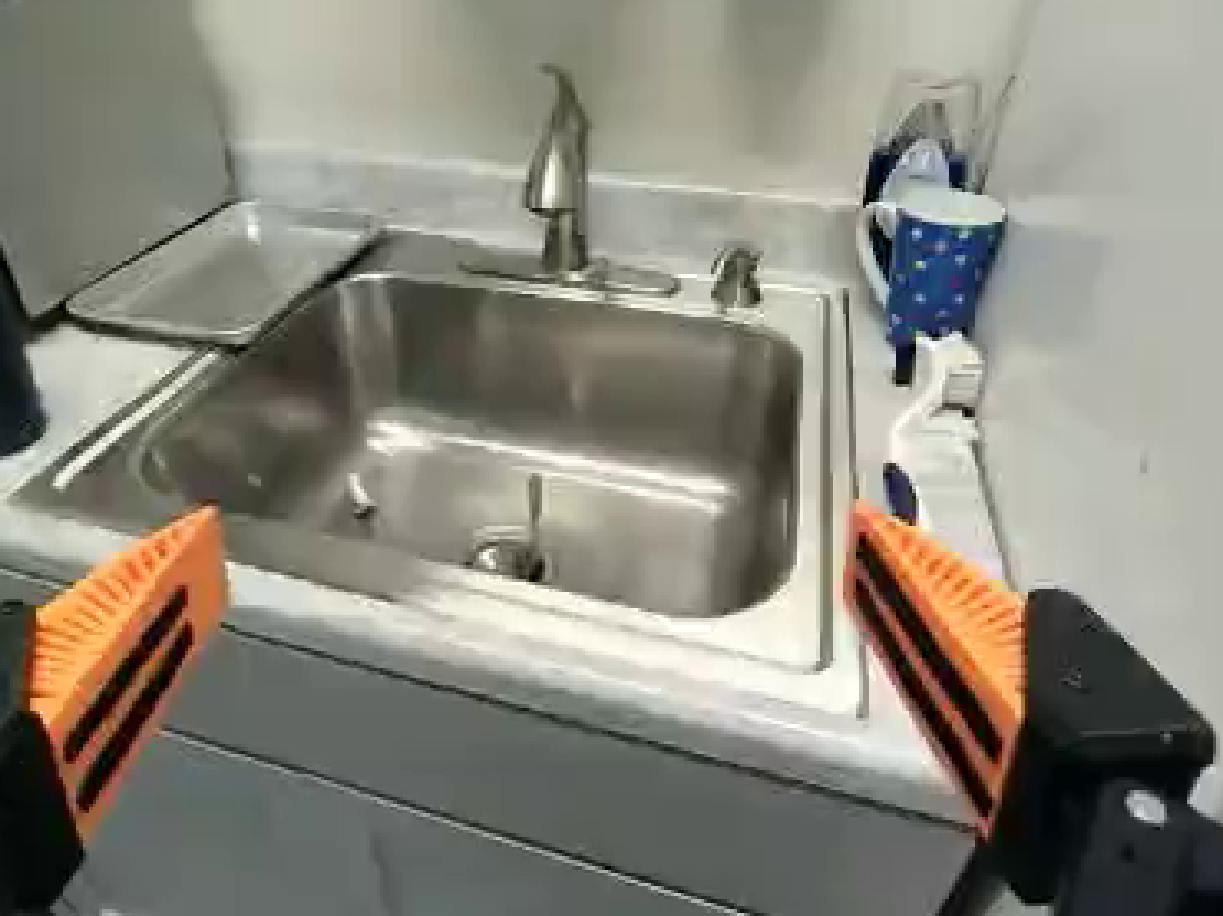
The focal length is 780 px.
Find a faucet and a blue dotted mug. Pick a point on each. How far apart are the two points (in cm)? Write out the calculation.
Faucet: at (738, 262), depth ≈ 85.4 cm
Blue dotted mug: at (943, 229), depth ≈ 66.5 cm
Difference in the image plane ≈ 12.5 cm
Depth difference = 85.4 - 66.5 = 18.9 cm
Straight-line distance = √(difference in the image plane² + depth difference²) = √(12.5² + 18.9²) = 22.7 cm
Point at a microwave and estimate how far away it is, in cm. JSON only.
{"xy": [41, 124], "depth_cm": 75.2}
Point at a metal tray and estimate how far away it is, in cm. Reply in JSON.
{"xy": [216, 282], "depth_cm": 88.1}
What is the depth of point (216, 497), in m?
0.74
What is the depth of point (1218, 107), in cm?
34.6
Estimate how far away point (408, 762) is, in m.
0.55
